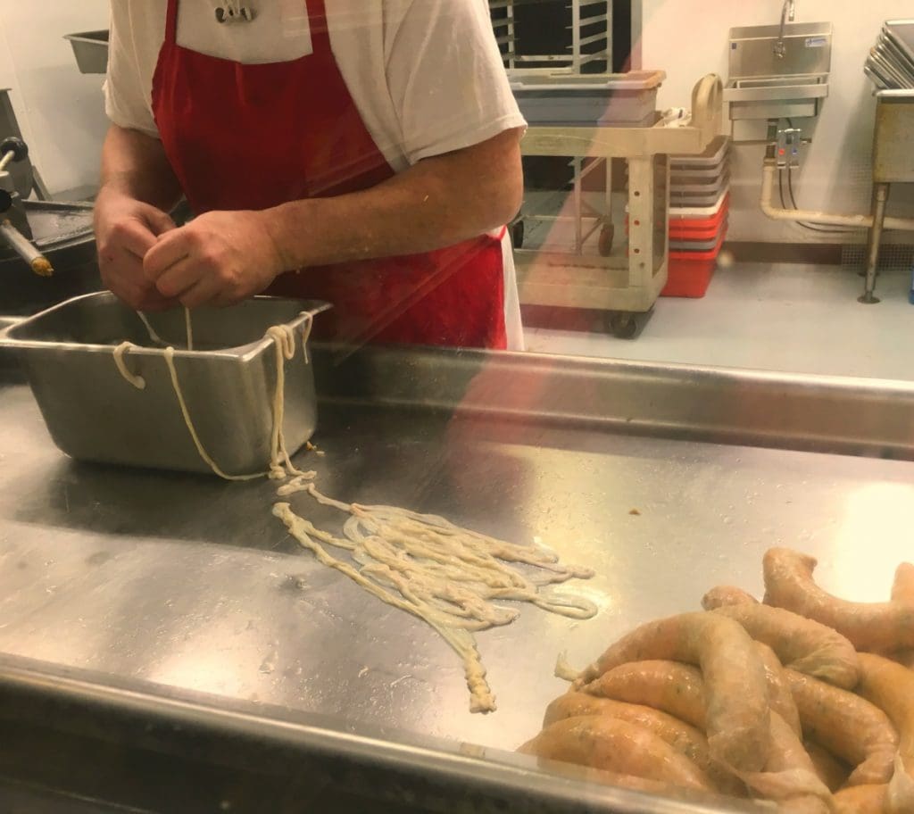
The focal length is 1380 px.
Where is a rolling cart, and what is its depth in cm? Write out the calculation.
Location: (646, 203)
Edges: (580, 308), (657, 72)
Apparent size = sqrt((657 - 580)^2 + (308 - 72)^2) = 248 px
Real size ≈ 82.0 cm
Depth = focal length * real size / apparent size = 1380 * 82.0 / 248 = 456.3 cm
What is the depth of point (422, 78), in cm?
254.3
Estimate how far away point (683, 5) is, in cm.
480.5
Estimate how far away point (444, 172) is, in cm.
257.8
